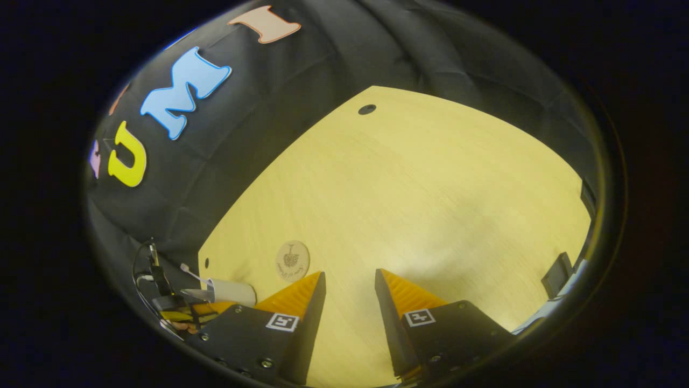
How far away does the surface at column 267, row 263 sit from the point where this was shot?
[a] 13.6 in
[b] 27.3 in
[a]
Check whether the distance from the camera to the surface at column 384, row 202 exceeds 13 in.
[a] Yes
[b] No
[b]
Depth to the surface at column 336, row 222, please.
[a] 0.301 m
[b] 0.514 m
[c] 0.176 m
[a]
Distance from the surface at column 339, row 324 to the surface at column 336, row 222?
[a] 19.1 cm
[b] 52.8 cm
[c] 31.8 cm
[a]
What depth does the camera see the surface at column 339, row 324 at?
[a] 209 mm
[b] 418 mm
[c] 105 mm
[a]
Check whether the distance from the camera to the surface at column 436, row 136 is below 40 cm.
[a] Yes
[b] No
[a]
